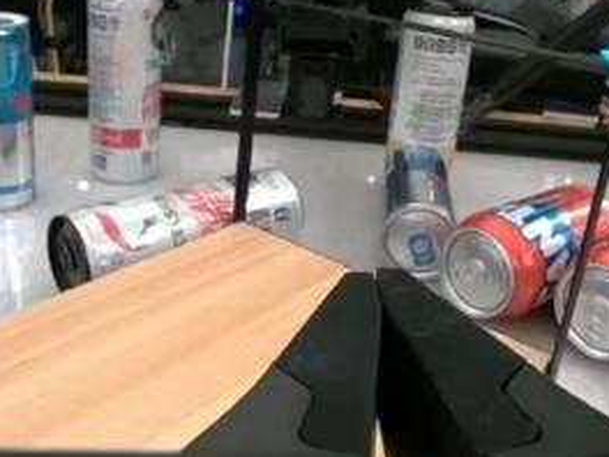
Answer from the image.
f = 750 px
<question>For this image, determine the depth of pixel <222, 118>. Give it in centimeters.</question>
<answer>roughly 75 cm</answer>
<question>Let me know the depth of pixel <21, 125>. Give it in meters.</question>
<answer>roughly 0.52 m</answer>
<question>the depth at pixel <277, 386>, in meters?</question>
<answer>roughly 0.07 m</answer>
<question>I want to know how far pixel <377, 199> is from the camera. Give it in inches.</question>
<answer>roughly 25 in</answer>
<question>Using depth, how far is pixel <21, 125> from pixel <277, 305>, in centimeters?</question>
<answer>roughly 27 cm</answer>
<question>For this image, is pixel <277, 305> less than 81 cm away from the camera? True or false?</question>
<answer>true</answer>
